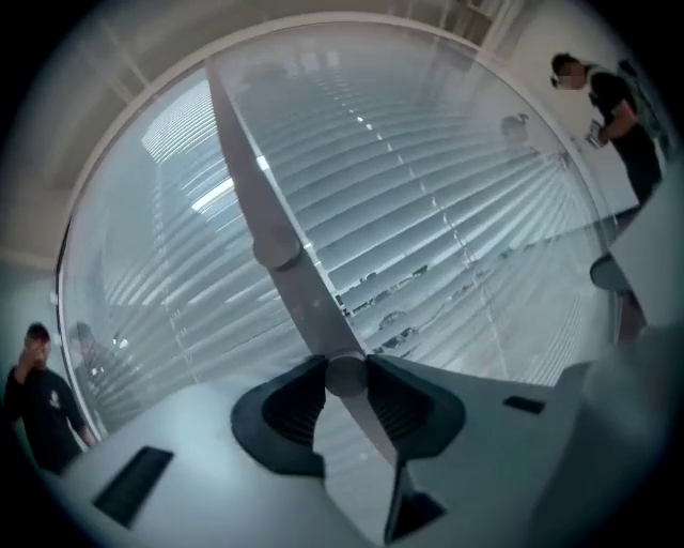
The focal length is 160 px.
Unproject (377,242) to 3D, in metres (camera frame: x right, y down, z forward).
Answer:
(0.033, -0.030, 0.148)

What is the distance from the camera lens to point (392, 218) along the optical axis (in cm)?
14.9

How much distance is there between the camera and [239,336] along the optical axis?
5.26 inches

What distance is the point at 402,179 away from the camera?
0.498ft

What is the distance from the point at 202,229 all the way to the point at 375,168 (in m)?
0.197

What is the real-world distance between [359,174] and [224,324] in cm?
20.1

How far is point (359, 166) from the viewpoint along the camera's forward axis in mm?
150

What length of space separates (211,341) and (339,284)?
14.6 centimetres

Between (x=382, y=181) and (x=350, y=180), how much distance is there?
0.109ft

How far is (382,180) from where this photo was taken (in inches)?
5.92

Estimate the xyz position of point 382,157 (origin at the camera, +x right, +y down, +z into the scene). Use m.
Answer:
(0.043, -0.128, 0.152)

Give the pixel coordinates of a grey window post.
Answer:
[257,193]

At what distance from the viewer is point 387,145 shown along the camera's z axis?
0.154 meters

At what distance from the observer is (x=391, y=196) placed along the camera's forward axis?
0.150 meters

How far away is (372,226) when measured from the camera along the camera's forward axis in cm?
14.7
